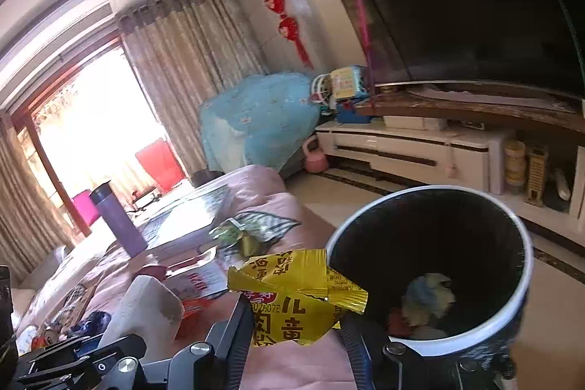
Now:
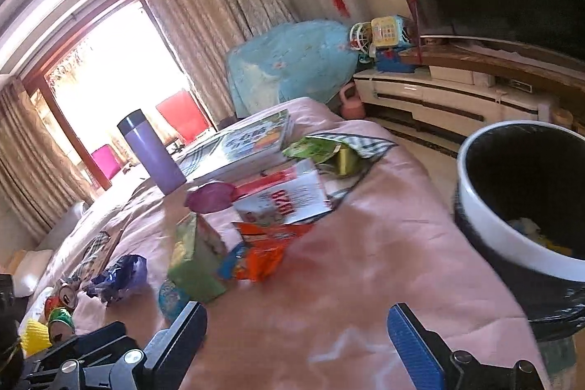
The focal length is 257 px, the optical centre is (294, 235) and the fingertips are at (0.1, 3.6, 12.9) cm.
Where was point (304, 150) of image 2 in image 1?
[225, 232]
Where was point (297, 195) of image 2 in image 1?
[206, 276]
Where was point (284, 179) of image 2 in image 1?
[197, 264]
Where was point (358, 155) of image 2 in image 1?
[259, 240]
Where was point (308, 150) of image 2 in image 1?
[228, 232]
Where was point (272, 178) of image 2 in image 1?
[191, 262]
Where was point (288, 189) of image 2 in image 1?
[199, 272]
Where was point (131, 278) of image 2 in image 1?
[99, 330]
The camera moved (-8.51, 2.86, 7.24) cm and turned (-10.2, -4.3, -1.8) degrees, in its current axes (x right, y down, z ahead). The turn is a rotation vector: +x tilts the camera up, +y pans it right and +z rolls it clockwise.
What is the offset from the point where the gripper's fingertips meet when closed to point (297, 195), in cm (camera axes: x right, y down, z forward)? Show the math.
Same point in image 1: (206, 276)
Lens distortion: too large to triangulate
Depth by eye: about 22.3 cm
Right of the camera = (x - centre x) * depth / focal length = (297 - 294) * 22.3 / 257 = 0.3 cm
Down from the camera = (y - centre y) * depth / focal length = (195 - 235) * 22.3 / 257 = -3.5 cm
Offset = (right, down, depth) - fingertips = (0.3, -3.5, 22.3) - (0.1, 3.6, 12.9) = (0.2, -7.1, 9.4) cm
Between the fingers? no
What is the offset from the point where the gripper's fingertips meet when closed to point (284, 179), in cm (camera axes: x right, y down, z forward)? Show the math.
Same point in image 1: (197, 264)
Lens distortion: too large to triangulate
Depth by eye: about 22.1 cm
Right of the camera = (x - centre x) * depth / focal length = (284 - 294) * 22.1 / 257 = -0.9 cm
Down from the camera = (y - centre y) * depth / focal length = (179 - 235) * 22.1 / 257 = -4.8 cm
Offset = (right, down, depth) - fingertips = (-0.9, -4.8, 22.1) - (0.1, 3.6, 12.9) = (-1.0, -8.4, 9.2) cm
Between the fingers? no
